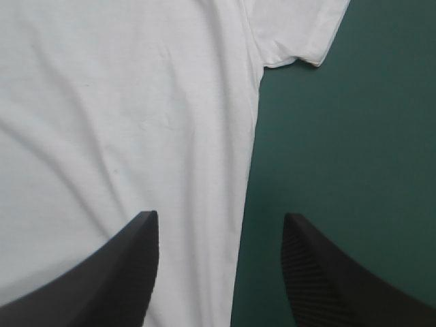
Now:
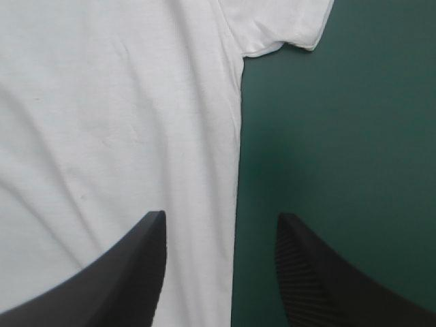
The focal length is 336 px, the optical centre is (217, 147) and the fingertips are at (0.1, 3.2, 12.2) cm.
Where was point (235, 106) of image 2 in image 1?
[254, 103]
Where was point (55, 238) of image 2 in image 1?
[84, 207]
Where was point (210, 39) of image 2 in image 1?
[239, 50]
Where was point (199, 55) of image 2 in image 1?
[229, 61]
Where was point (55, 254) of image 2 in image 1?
[81, 222]
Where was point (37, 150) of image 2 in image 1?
[81, 128]
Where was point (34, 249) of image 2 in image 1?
[64, 216]
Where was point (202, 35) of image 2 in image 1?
[233, 46]
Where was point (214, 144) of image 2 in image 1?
[234, 132]
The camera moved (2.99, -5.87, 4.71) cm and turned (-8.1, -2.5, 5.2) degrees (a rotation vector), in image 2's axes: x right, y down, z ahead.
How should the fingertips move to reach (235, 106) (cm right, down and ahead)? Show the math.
Match in image 1: (254, 103)
Lens distortion: small
Without the rotation = (254, 103) rotated by (8.1, 2.5, -5.2) degrees = (264, 49)
Parallax in y = 49 - 106 = -57 px
Pixels from centre = 49 - 147 = -98 px
Depth = (focal length * move down - pixels from centre * move ahead) / parallax = (336 * (-5.87) - (-98) * 4.71) / (-57) = (-1972.32 - (-461.58)) / (-57) = -1510.74 / (-57) = 26.5 cm
Right of the camera = (x - centre x) * depth / focal length = (235 - 217) * 26.5 / 336 = 1.4 cm
Down from the camera = (y - centre y) * depth / focal length = (106 - 147) * 26.5 / 336 = -3.2 cm
Offset = (right, down, depth) - fingertips = (1.4, -3.2, 26.5) - (0.1, 3.2, 12.2) = (1.3, -6.4, 14.3) cm
Is that point where the fingertips would close? no
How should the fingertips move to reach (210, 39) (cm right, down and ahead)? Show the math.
Match in image 1: (239, 50)
Lens distortion: small
Without the rotation = (239, 50) rotated by (8.1, 2.5, -5.2) degrees = (244, -7)
Parallax in y = -7 - 39 = -46 px
Pixels from centre = -7 - 147 = -154 px
Depth = (focal length * move down - pixels from centre * move ahead) / parallax = (336 * (-5.87) - (-154) * 4.71) / (-46) = (-1972.32 - (-725.34)) / (-46) = -1246.98 / (-46) = 27.1 cm
Right of the camera = (x - centre x) * depth / focal length = (210 - 217) * 27.1 / 336 = -0.6 cm
Down from the camera = (y - centre y) * depth / focal length = (39 - 147) * 27.1 / 336 = -8.7 cm
Offset = (right, down, depth) - fingertips = (-0.6, -8.7, 27.1) - (0.1, 3.2, 12.2) = (-0.7, -11.9, 14.9) cm
Is that point where the fingertips would close? no
